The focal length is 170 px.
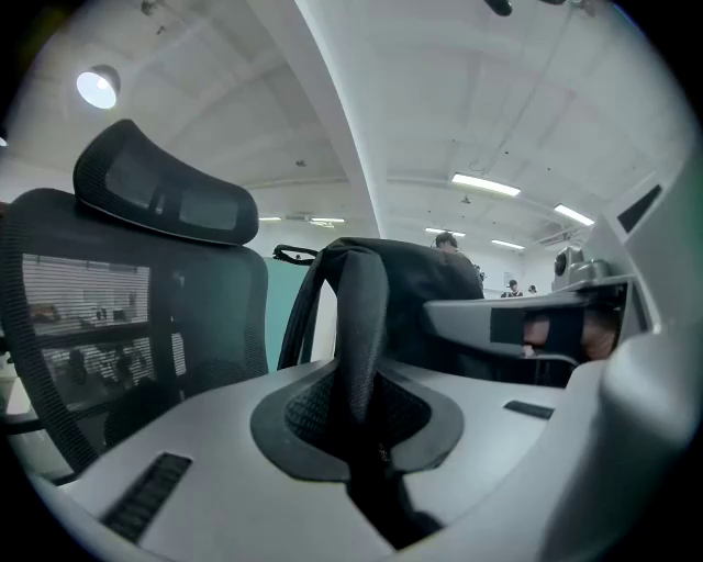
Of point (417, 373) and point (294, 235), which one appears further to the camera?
point (294, 235)

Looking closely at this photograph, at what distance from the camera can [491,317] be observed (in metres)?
0.072

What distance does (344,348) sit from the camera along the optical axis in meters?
0.096

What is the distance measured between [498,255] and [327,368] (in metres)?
7.168

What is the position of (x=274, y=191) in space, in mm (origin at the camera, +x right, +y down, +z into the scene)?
(-2188, -2530, 4279)

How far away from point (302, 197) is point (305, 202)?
29.2 cm

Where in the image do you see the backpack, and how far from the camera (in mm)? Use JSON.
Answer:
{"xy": [423, 289], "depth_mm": 127}

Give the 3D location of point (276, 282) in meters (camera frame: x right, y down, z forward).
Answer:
(-0.292, 0.018, 0.632)

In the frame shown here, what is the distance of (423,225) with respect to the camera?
482.7cm

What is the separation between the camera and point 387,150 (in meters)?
2.482

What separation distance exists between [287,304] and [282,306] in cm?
3.6

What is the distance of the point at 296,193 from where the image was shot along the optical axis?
4.310 m

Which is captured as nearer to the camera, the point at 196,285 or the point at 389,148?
the point at 196,285

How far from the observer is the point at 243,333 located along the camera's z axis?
1.117 ft

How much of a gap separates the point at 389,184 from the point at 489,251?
447.9cm

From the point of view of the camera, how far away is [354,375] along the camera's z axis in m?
0.087

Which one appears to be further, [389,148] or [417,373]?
[389,148]

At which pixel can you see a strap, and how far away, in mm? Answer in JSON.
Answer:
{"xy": [359, 324], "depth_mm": 98}

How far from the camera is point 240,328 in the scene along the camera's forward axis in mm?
334
